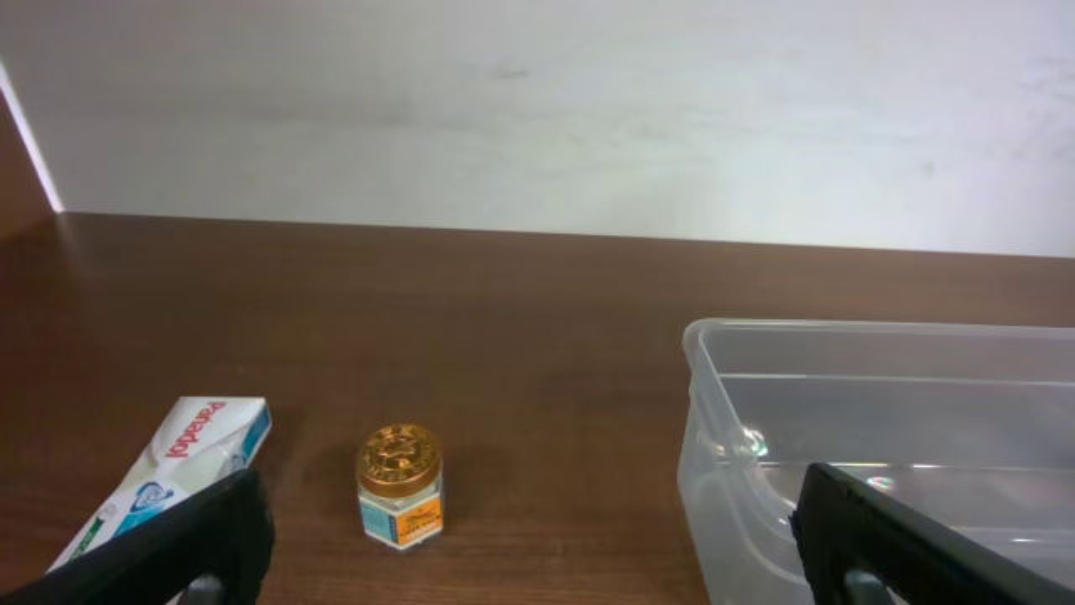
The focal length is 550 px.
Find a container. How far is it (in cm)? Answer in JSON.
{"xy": [931, 405], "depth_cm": 30.8}
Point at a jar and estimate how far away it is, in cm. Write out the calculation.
Pixel: (400, 484)
Opposite edges: (400, 424), (400, 550)
Size in pixels = 550 - 424 = 126 px
Actual size ~ 6.1 cm
Distance from the camera = focal length * actual size / size in pixels = 550 * 6.1 / 126 = 26.6 cm
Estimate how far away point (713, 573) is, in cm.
25.4
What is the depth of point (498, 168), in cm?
59.9
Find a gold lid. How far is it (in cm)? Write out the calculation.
Pixel: (400, 451)
Opposite edges: (358, 461), (440, 461)
Size in pixels = 440 - 358 = 82 px
Actual size ~ 3.9 cm
Distance from the camera = focal length * actual size / size in pixels = 550 * 3.9 / 82 = 26.2 cm
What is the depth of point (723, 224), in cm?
62.6
